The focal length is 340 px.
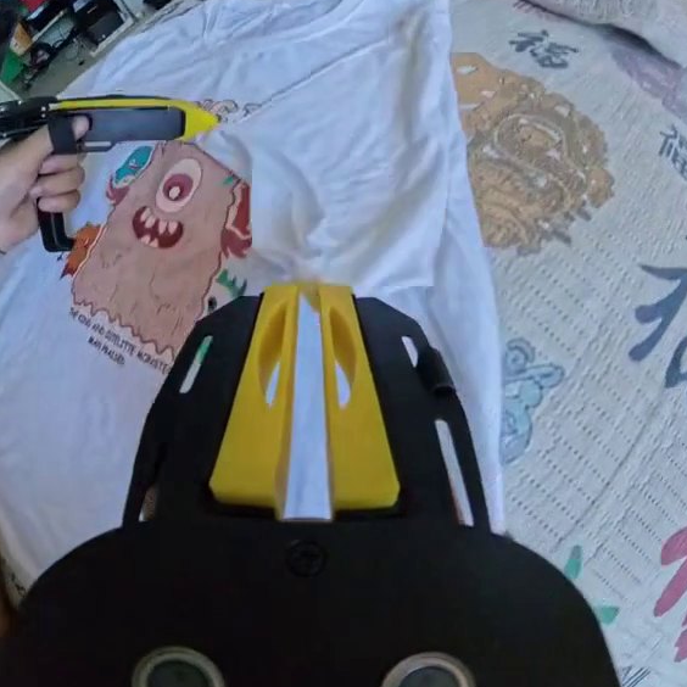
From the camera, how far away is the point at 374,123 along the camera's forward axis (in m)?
0.214

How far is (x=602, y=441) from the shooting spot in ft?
0.531

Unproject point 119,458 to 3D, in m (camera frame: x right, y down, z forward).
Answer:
(-0.154, 0.086, 0.202)

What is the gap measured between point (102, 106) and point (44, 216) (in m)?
0.092

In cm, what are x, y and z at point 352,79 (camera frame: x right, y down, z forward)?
(1.2, -21.2, 22.4)

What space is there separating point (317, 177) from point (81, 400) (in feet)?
0.806

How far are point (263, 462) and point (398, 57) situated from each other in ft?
1.027

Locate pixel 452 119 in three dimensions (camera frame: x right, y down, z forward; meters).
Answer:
(0.083, -0.157, 0.206)

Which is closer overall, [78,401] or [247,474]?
[247,474]

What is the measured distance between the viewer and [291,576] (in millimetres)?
47

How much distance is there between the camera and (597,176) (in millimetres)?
184

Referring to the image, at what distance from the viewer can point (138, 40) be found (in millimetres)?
298

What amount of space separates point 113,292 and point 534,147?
33.1cm

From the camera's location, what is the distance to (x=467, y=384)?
0.556 feet

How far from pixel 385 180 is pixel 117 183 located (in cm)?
24.0

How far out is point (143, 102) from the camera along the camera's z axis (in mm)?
159

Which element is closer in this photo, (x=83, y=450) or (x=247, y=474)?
(x=247, y=474)

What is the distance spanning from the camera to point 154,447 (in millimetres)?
66

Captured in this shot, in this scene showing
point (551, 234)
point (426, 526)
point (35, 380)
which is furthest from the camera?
point (35, 380)

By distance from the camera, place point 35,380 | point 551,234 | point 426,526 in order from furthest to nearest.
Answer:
point 35,380, point 551,234, point 426,526

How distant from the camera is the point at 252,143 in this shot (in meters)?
0.225

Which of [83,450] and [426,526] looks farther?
[83,450]

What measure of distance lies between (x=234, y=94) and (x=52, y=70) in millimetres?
2246
